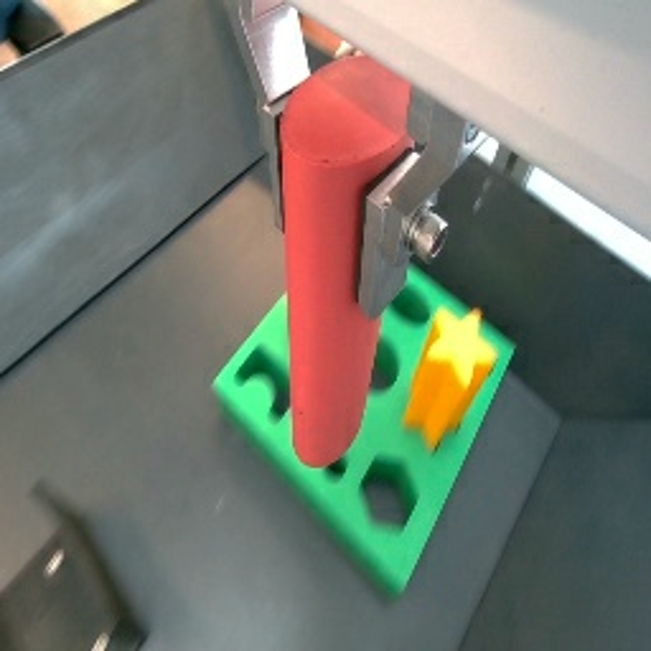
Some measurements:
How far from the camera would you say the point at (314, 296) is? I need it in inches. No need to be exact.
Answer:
6 inches.
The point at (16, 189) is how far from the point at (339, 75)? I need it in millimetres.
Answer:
477 millimetres.
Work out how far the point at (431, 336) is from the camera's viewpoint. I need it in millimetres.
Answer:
338 millimetres.
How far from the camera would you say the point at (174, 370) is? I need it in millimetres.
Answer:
462 millimetres.
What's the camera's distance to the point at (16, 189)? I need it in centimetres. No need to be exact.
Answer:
45 centimetres.
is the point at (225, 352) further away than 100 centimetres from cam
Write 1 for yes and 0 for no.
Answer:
0
